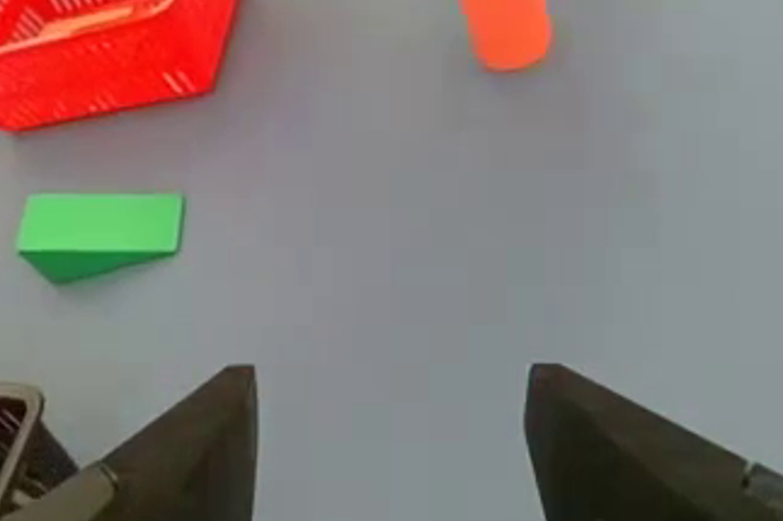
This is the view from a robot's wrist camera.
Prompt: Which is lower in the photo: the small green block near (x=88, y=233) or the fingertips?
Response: the fingertips

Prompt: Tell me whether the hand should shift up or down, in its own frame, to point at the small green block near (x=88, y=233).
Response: down

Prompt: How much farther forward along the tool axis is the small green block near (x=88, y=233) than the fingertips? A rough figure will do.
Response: 0.20 m

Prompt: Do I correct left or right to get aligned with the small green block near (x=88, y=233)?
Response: left

